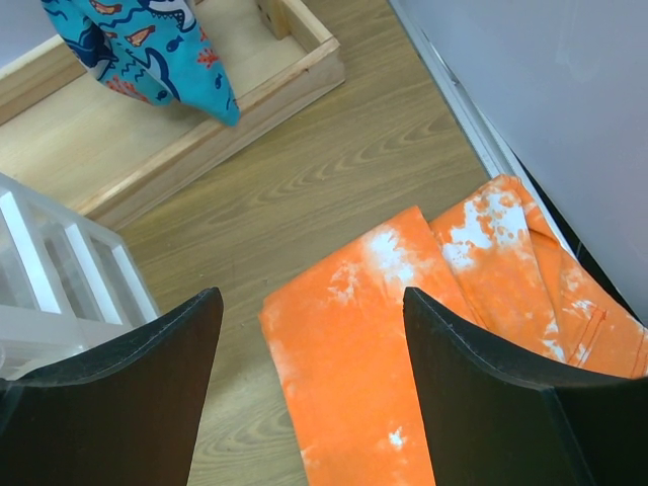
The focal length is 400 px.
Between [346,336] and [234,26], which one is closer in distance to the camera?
[346,336]

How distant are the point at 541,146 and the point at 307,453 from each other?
1.214 ft

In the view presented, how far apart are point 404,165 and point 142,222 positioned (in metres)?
0.288

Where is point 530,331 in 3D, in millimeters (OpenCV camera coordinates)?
(158, 67, 306)

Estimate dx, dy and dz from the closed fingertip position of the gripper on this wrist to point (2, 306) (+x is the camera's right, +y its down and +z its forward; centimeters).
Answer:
(-16.8, 1.3, 6.2)

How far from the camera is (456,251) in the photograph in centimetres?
34.8

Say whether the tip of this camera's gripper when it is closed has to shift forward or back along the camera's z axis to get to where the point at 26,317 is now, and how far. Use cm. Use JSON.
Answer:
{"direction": "forward", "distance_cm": 7.3}

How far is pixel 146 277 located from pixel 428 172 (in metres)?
0.312

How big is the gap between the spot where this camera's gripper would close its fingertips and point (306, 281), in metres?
0.204

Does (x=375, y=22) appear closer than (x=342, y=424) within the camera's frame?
No

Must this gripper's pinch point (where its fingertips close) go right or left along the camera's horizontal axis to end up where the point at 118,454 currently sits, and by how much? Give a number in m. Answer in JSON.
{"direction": "left", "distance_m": 0.034}

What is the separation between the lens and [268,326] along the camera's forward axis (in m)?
0.342

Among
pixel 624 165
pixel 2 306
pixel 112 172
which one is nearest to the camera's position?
pixel 2 306

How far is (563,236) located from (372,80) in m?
0.276

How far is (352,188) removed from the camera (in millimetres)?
412

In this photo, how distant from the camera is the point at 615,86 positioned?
0.989ft

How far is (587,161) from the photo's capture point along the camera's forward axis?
359mm

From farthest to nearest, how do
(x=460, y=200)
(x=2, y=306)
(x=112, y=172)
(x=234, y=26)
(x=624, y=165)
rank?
(x=234, y=26) → (x=112, y=172) → (x=460, y=200) → (x=624, y=165) → (x=2, y=306)

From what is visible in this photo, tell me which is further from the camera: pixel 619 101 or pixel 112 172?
pixel 112 172

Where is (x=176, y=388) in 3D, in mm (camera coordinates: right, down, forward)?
(-40, 38, 106)

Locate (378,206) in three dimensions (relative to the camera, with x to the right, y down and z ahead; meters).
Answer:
(0.052, -0.040, 0.404)

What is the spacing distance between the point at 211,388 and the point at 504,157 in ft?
1.300

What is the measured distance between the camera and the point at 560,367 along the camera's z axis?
75 millimetres

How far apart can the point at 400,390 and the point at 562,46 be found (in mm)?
318

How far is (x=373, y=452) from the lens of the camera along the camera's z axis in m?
0.317

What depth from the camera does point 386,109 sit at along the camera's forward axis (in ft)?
1.430

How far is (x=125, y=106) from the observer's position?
18.77 inches
